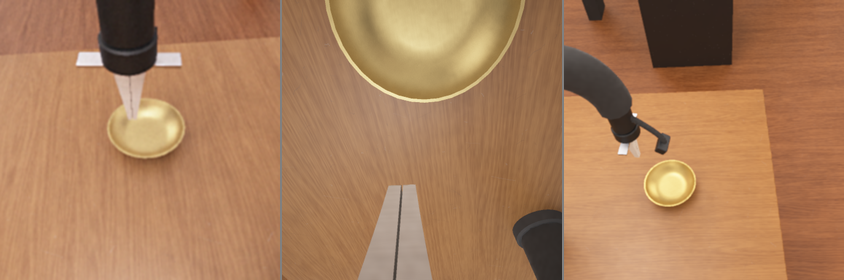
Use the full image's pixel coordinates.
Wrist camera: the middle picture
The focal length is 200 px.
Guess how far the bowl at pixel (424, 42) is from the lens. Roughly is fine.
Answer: 7 inches
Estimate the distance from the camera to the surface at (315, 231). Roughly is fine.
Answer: 14 inches
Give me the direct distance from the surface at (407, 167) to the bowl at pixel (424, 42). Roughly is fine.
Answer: 6 inches
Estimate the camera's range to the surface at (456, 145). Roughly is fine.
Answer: 10 inches
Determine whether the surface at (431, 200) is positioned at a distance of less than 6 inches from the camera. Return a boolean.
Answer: false
